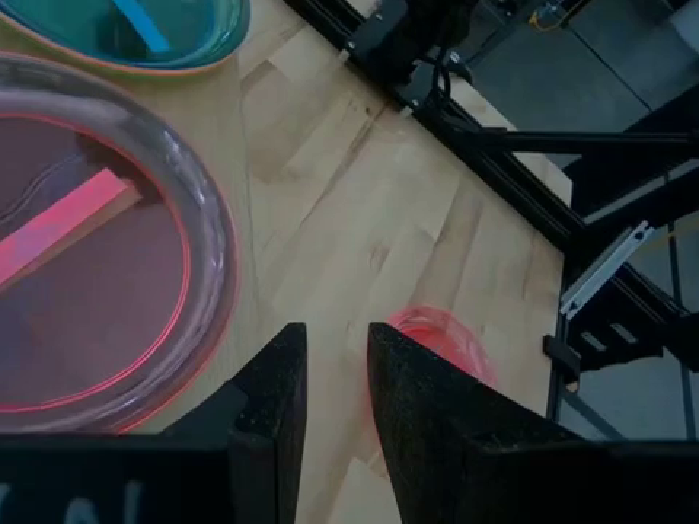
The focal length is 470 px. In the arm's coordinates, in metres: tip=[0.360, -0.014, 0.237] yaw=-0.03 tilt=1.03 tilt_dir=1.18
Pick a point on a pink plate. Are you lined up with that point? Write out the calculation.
Pink plate: at (13, 350)
Spot straight below the gripper: (208, 431)
Error right in the picture ≈ -0.071 m
Error up in the picture ≈ 0.017 m
Picture right, in the arm's axes = (cos(yaw), sin(yaw)) = (cos(-0.03), sin(-0.03)) = (1.000, -0.030)
Picture up, in the arm's axes = (-sin(yaw), cos(yaw)) = (0.030, 1.000)
Move = error right × picture right + error up × picture up = -0.071 × (1.000, -0.030) + 0.017 × (0.030, 1.000) = (-0.070, 0.019) m
Target = tip + move = (0.360, -0.014) + (-0.070, 0.019) = (0.290, 0.005) m
Length of the move = √((-0.070)² + 0.019²) = 0.073 m
Lined up (within 0.02 m)? 0.073 ≥ 0.02, so no
